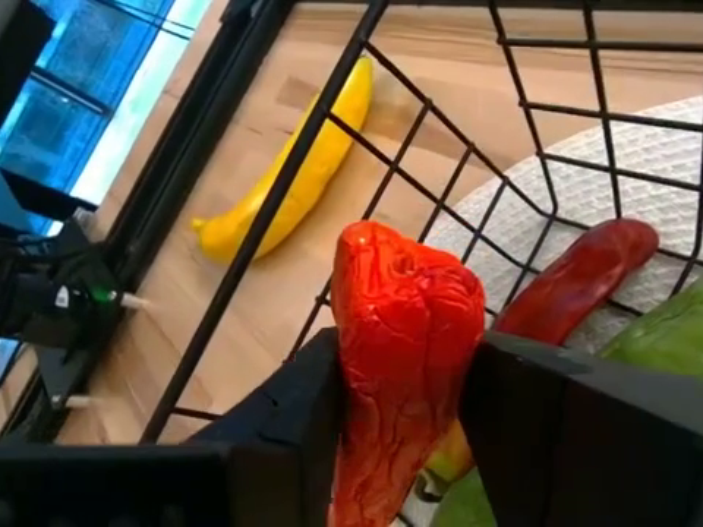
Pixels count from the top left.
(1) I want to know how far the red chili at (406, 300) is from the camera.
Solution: 8.3 centimeters
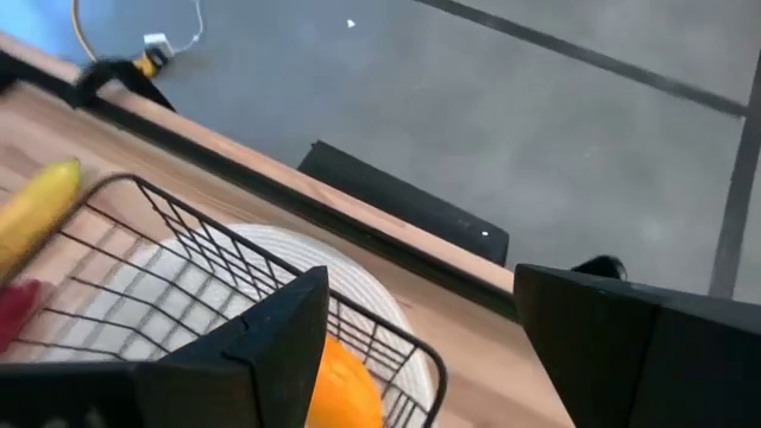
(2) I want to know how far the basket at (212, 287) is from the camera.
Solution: 37.4 centimeters
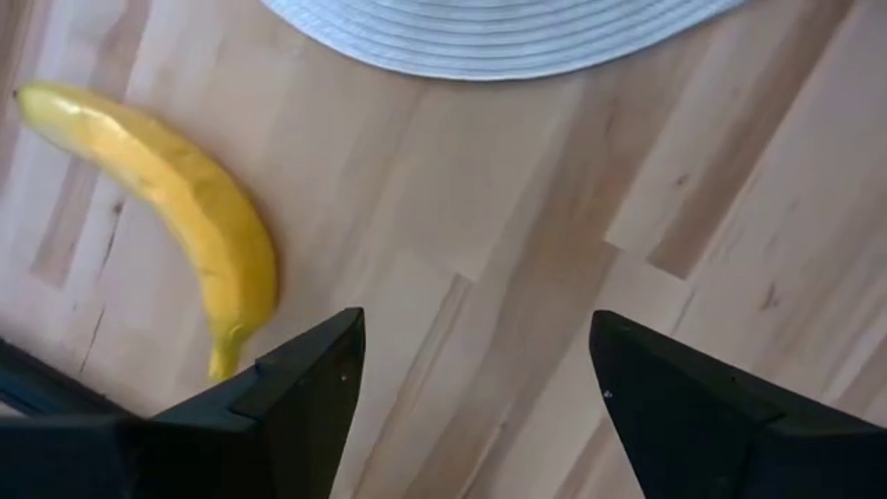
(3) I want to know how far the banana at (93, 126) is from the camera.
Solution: 22.0 centimeters
